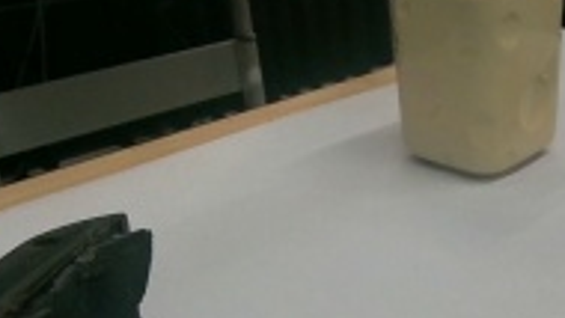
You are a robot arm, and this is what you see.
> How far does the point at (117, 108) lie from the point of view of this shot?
Around 185.2 cm.
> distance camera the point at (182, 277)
Around 32.6 cm.
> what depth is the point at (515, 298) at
Around 26.7 cm.
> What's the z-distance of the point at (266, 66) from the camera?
Around 254.5 cm.
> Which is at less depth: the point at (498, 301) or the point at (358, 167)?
The point at (498, 301).
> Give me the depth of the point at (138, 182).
Around 44.9 cm.
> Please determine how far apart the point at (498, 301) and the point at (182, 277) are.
Around 15.3 cm.
